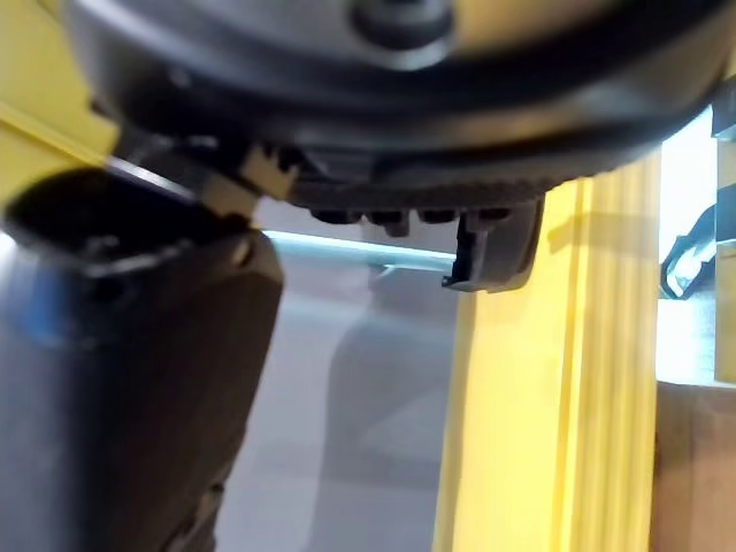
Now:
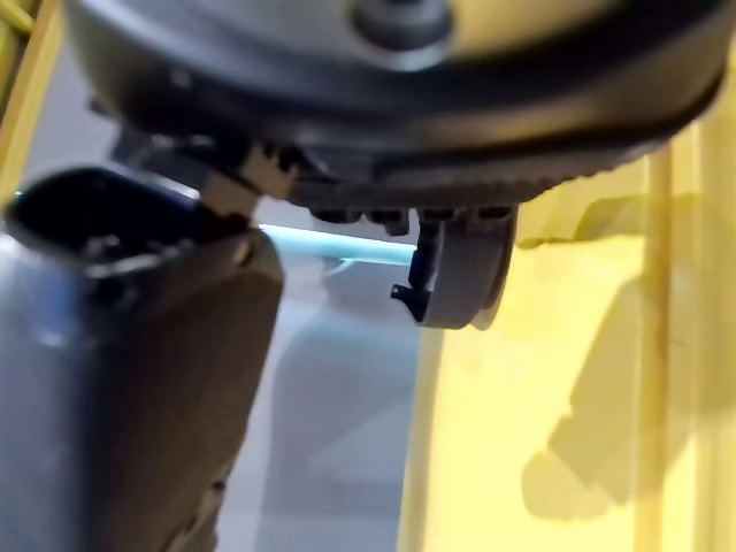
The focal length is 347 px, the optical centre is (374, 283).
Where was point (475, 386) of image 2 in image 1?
[491, 351]
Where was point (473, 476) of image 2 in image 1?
[490, 407]
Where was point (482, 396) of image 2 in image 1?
[495, 355]
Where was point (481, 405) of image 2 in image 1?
[494, 361]
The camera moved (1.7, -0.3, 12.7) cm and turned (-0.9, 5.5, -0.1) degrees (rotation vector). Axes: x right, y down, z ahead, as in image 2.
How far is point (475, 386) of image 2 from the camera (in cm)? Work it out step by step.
Same point in image 1: (491, 351)
Lens distortion: small
Without the rotation = (491, 351) rotated by (0.9, -5.5, 0.1) degrees = (455, 344)
Disparity in y = 344 - 386 = -42 px
Pixels from centre = 344 - 283 = 61 px
Depth = (focal length * move down - pixels from centre * move ahead) / disparity = (347 * (-0.3) - 61 * 12.7) / (-42) = (-104.1 - 774.7) / (-42) = -878.8 / (-42) = 20.9 cm
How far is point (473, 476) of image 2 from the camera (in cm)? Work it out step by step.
Same point in image 1: (490, 407)
Lens distortion: small
Without the rotation = (490, 407) rotated by (0.9, -5.5, 0.1) degrees = (453, 398)
Disparity in y = 398 - 476 = -78 px
Pixels from centre = 398 - 283 = 115 px
Depth = (focal length * move down - pixels from centre * move ahead) / disparity = (347 * (-0.3) - 115 * 12.7) / (-78) = (-104.1 - 1460.5) / (-78) = -1564.6 / (-78) = 20.1 cm
